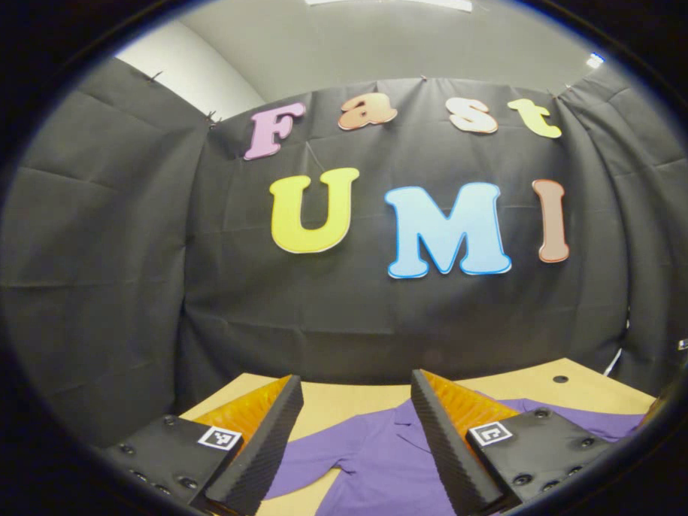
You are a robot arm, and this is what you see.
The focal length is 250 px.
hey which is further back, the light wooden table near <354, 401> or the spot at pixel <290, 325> the spot at pixel <290, 325>
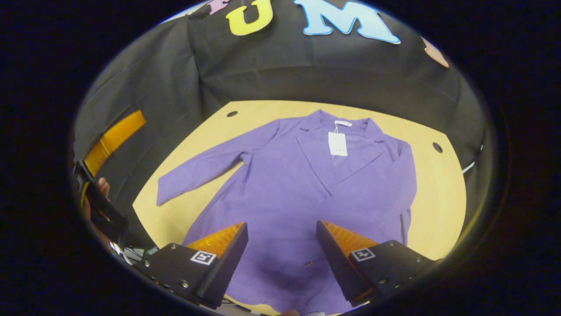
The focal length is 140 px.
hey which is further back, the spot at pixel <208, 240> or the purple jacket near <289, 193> the purple jacket near <289, 193>
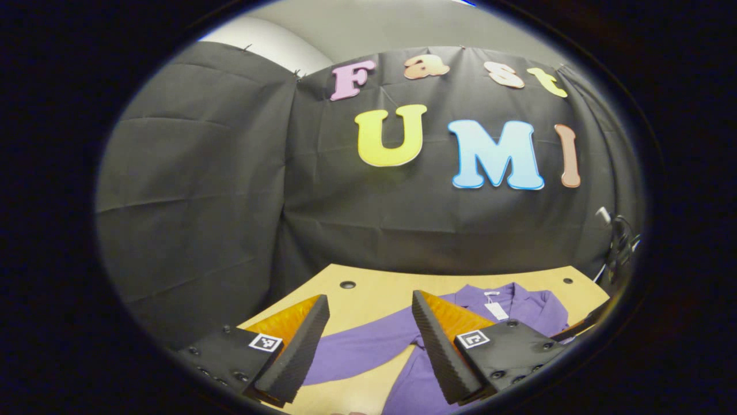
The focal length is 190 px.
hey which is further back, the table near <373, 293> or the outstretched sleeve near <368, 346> the table
